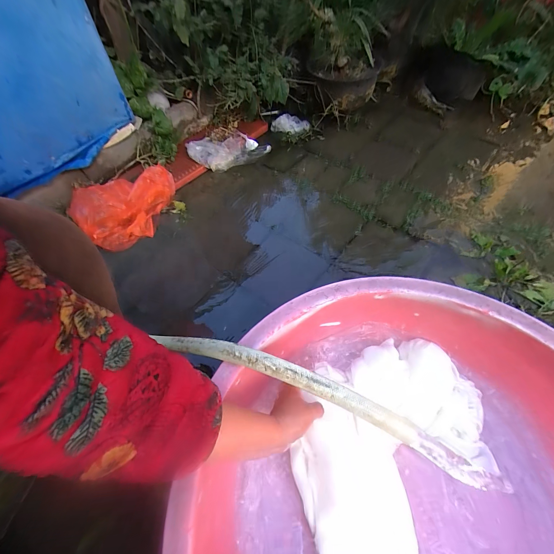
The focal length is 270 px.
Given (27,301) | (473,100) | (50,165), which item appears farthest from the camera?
(473,100)

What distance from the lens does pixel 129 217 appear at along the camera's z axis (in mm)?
842

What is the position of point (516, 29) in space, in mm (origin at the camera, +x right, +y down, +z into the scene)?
(879, -907, 1007)

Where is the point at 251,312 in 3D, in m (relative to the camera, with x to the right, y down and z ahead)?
(-0.062, 0.089, 0.678)

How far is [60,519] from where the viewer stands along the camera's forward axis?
0.461 meters

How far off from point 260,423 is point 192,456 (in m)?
0.112

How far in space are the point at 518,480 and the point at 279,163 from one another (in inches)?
39.21

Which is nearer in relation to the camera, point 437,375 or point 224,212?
point 437,375

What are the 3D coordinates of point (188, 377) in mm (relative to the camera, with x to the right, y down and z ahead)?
(-97, 110, 300)

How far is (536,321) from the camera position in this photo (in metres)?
0.434

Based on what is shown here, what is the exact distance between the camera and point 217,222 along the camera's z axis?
2.873ft

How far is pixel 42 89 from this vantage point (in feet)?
2.640

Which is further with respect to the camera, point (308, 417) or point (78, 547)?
point (78, 547)

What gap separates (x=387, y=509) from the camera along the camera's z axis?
16.52 inches

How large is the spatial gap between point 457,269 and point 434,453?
488 mm

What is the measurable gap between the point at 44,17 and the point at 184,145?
1.451ft

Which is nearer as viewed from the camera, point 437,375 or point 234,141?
point 437,375

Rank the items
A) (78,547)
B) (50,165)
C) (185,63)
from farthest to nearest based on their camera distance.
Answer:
(185,63)
(50,165)
(78,547)

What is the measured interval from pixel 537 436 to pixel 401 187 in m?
0.693

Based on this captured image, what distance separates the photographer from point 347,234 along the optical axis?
78.1 centimetres

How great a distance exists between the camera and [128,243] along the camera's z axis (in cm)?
82.4

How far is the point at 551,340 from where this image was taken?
1.355 feet

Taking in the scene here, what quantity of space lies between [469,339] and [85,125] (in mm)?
1216
